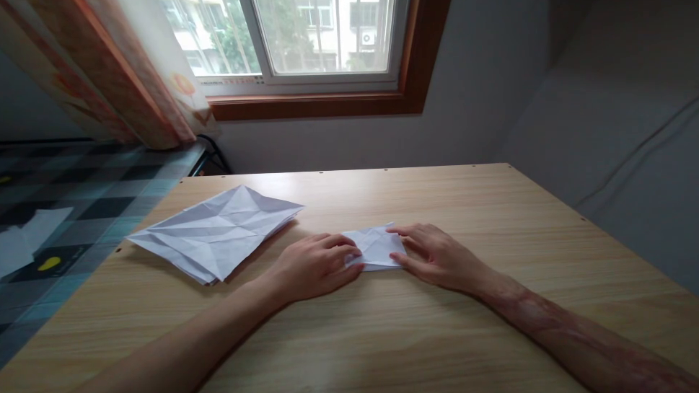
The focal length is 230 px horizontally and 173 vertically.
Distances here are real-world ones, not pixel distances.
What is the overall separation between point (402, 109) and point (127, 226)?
3.858 feet

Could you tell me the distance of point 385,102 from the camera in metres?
1.093

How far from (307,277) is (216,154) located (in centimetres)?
108.7

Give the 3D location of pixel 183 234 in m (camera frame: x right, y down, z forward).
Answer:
(-0.299, 0.092, 0.418)

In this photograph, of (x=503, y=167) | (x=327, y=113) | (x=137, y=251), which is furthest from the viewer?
(x=327, y=113)

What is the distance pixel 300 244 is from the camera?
13.62 inches

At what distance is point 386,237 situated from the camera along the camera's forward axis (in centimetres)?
40.9

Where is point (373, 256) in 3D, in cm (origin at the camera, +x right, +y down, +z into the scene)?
(4.1, 13.6, 38.6)

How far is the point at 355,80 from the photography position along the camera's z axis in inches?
42.49

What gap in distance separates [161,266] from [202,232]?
90 mm

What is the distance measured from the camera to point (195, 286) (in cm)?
35.1

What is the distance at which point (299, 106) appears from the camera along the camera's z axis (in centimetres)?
106.2

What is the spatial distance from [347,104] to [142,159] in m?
0.894

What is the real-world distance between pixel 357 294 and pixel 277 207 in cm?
26.7

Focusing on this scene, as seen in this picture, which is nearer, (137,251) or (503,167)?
(137,251)

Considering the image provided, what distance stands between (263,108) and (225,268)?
3.199 feet

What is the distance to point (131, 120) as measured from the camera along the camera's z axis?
83.8 cm

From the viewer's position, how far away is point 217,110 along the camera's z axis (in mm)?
1014

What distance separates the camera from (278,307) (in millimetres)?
300

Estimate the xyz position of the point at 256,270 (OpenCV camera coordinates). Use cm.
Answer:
(-15.2, 16.0, 37.5)

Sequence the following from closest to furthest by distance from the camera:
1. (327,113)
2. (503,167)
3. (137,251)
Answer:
1. (137,251)
2. (503,167)
3. (327,113)
